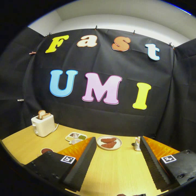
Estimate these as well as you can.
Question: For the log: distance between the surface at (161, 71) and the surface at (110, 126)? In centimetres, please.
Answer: About 86.0 cm

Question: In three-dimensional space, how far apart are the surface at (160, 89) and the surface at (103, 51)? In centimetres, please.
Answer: About 74.3 cm

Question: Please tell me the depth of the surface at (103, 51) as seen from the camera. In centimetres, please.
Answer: About 80.0 cm

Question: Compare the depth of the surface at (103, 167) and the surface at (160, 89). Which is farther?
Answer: The surface at (160, 89)

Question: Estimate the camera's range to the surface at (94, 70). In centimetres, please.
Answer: About 81.6 cm

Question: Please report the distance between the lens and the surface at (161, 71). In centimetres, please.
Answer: About 73.3 cm

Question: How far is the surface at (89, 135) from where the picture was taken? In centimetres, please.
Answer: About 75.7 cm

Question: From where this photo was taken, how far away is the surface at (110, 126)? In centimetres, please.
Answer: About 82.6 cm

